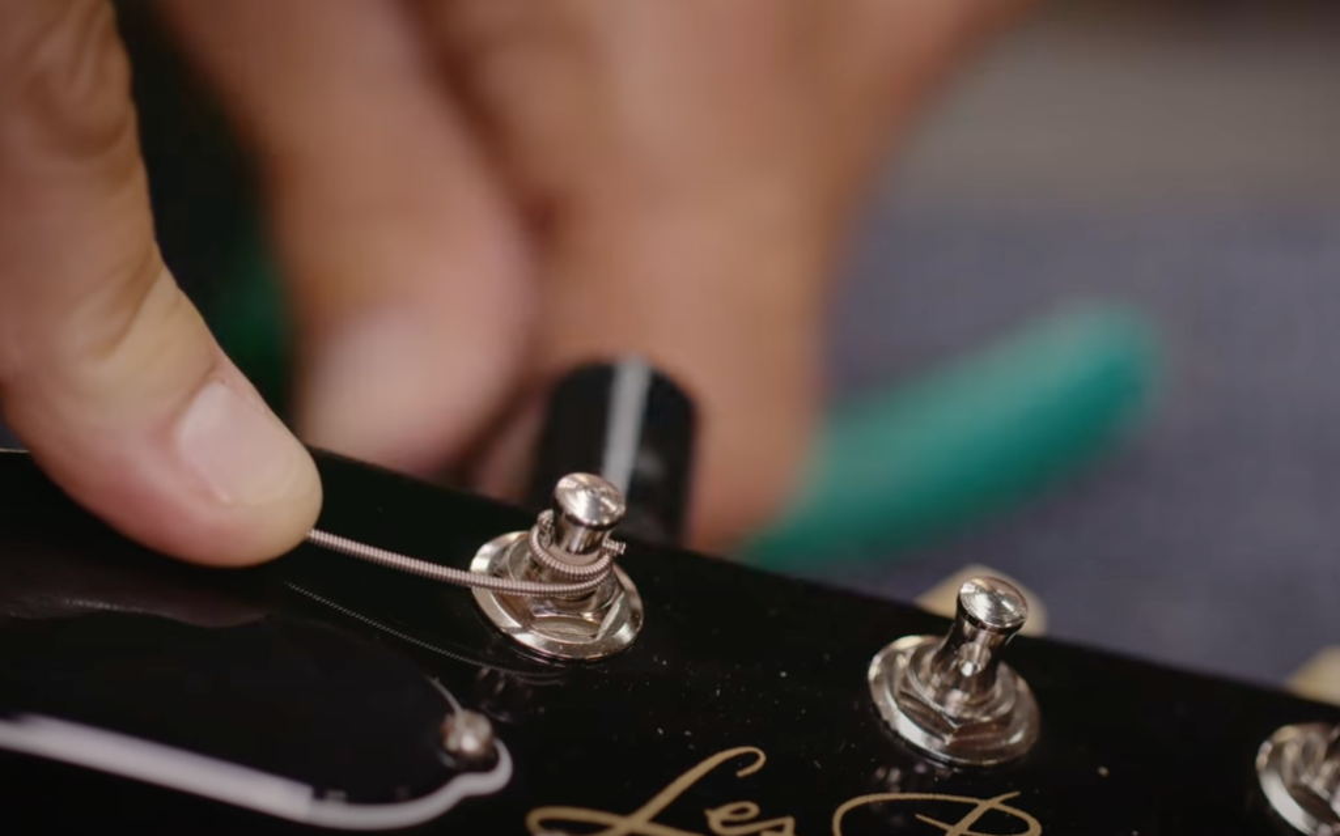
Query: How far is the guitar string at [490, 581] from the chrome hardware at [961, 682]?
Result: Straight line: 1.7 inches.
Query: Does the guitar string lie beyond 10 inches of the camera?
Result: no
Query: What's nearer the camera in this picture, the spot at [597, 457] or the spot at [25, 497]?
Result: Going with the spot at [25, 497].
Query: I'd like the distance from the camera to the chrome hardware at [961, 682].
Result: 6.8 inches.
Query: From this vantage point, how far off is the spot at [16, 148]?
Result: The spot at [16, 148] sits about 5.9 inches away.
Query: Camera-to-spot at [250, 503] range?
Result: It's about 6.2 inches away.
Query: Next, the distance between the spot at [25, 497] and the spot at [16, 148].
Result: 1.1 inches or so.
